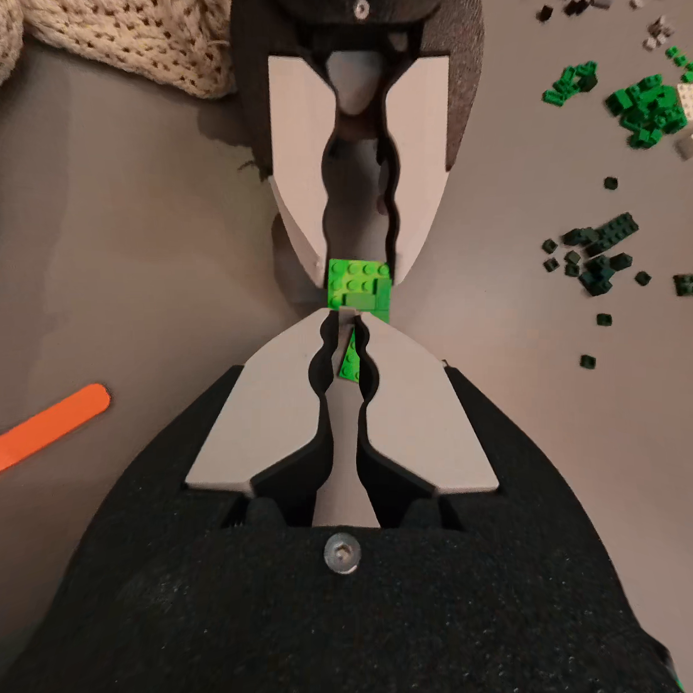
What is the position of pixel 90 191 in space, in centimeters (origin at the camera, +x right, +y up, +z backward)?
(-14.9, 9.1, -17.8)

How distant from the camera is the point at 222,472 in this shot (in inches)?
2.59

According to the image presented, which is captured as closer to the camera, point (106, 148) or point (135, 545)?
point (135, 545)

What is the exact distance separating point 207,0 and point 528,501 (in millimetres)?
262

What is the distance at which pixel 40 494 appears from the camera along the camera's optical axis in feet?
0.51

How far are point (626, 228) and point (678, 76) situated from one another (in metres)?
0.17

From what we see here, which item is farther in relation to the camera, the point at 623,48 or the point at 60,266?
the point at 623,48

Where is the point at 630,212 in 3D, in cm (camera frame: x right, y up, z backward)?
(21.6, 10.2, -23.4)

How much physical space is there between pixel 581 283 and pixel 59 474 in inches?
13.23

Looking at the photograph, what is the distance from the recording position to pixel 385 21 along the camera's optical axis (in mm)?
111

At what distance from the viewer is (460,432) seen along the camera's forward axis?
0.246ft

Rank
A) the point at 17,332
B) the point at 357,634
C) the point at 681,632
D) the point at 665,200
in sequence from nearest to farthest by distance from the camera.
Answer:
the point at 357,634
the point at 17,332
the point at 681,632
the point at 665,200

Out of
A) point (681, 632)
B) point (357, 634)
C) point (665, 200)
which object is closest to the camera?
point (357, 634)

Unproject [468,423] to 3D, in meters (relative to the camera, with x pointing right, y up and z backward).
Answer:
(0.030, -0.019, -0.077)

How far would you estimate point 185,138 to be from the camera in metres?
0.19

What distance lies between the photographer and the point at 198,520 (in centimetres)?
5.8

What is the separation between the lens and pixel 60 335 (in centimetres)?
16.6

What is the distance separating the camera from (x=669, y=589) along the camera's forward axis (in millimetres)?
199

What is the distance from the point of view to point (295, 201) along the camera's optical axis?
0.14 meters

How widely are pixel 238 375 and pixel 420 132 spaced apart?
12.4 centimetres

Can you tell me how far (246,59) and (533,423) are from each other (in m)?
0.24

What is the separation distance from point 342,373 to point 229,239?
10.6 cm

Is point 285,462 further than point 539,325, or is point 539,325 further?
point 539,325
